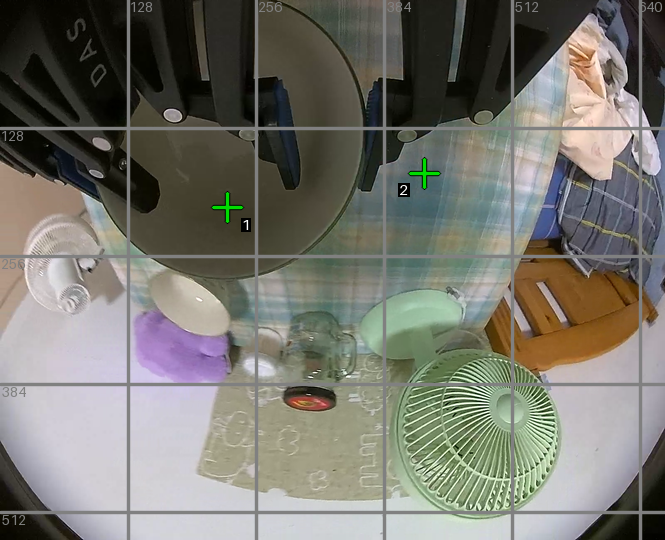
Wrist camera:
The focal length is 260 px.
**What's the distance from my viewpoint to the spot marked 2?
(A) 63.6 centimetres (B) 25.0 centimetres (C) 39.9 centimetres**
B

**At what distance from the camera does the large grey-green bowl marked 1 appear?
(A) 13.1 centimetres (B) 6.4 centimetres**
A

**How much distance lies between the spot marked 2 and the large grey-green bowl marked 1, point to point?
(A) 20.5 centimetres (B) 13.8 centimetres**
A

